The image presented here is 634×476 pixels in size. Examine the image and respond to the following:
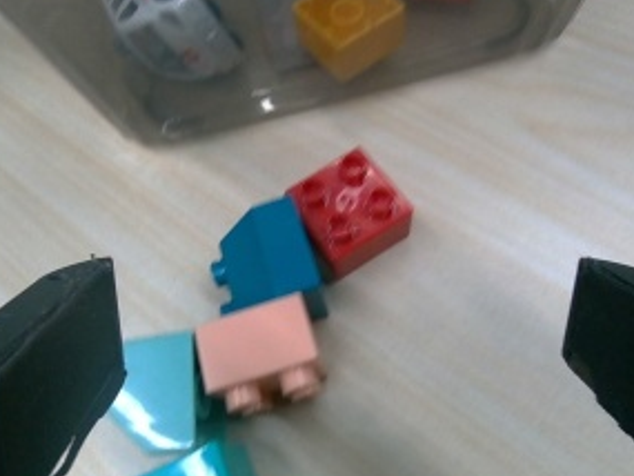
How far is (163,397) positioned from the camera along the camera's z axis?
128 millimetres

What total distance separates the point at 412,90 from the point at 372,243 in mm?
79

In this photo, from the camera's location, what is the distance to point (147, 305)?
17.4cm

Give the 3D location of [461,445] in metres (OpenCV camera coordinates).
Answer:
(0.043, 0.062, 0.144)

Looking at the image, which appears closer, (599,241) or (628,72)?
(599,241)

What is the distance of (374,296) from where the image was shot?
0.166 m

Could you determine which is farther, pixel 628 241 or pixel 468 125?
pixel 468 125

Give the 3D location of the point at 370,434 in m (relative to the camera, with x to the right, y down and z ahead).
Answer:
(0.016, 0.061, 0.148)

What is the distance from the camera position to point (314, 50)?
6.60 inches

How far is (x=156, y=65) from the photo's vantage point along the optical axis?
0.515 ft

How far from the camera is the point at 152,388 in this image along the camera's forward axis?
129mm

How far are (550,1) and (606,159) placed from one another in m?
0.060

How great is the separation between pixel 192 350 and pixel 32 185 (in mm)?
124

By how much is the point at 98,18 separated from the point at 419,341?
0.453 feet

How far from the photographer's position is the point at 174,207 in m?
0.190

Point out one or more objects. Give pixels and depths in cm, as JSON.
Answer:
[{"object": "pink block", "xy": [259, 352], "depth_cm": 13.0}, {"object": "yellow block", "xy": [348, 18], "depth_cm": 15.8}, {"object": "silver toy car", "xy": [167, 18], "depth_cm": 14.2}, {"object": "red studded block", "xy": [348, 210], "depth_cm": 16.0}, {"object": "dark blue block", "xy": [265, 252], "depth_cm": 14.3}]

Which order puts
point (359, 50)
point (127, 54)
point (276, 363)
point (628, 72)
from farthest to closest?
point (628, 72) > point (359, 50) > point (127, 54) > point (276, 363)

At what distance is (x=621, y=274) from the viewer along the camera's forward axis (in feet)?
0.270
